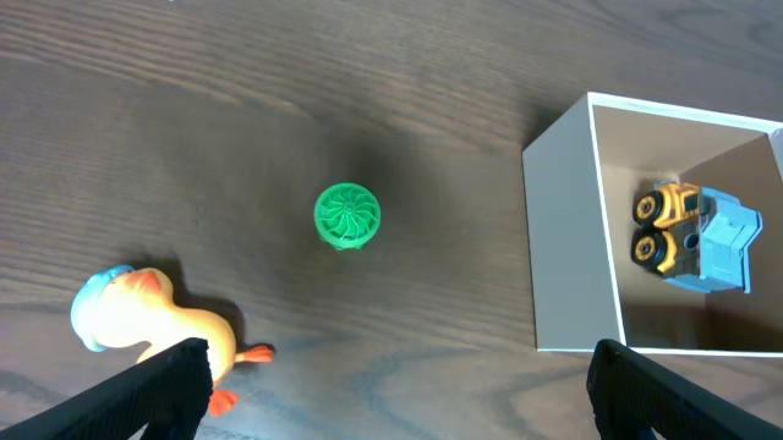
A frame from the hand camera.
Determine whether the green round toy at pixel (346, 205) is narrower than 10cm. Reply YES or NO. YES
